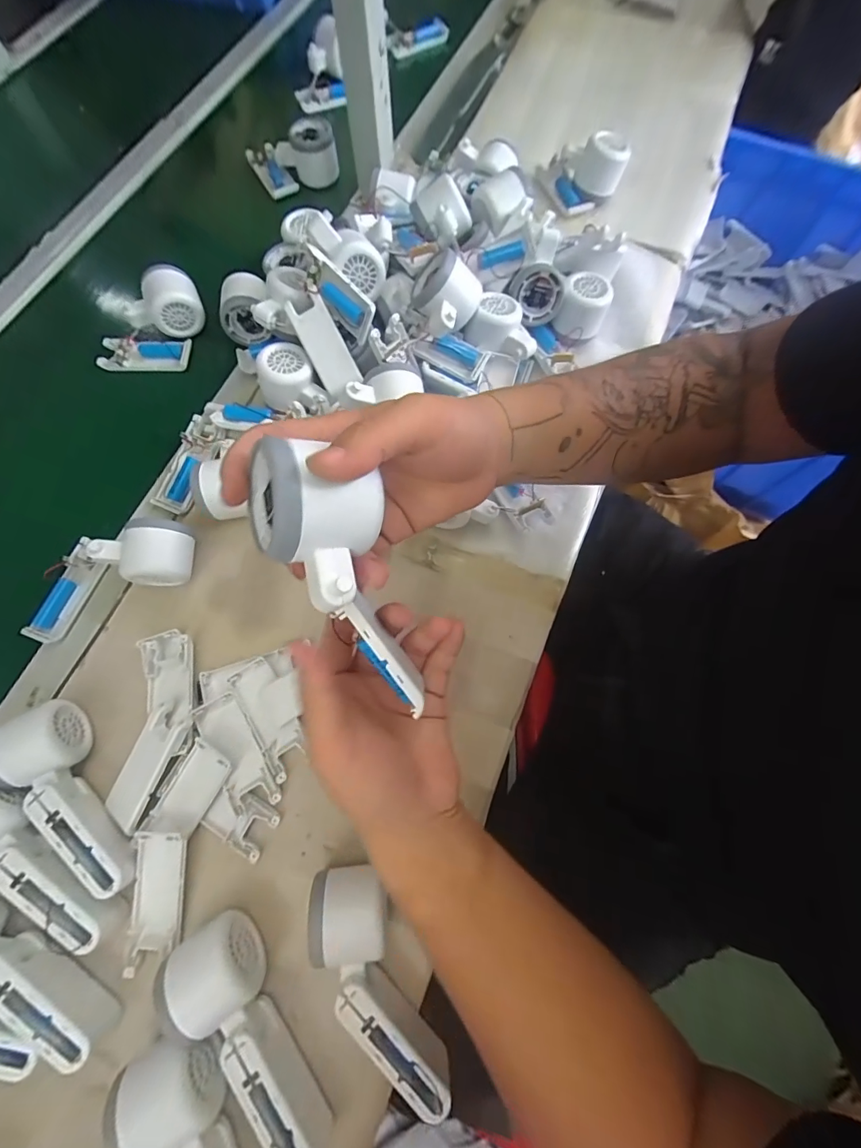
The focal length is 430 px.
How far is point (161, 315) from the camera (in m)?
0.474
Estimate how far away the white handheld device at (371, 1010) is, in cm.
32.0
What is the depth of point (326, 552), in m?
0.202
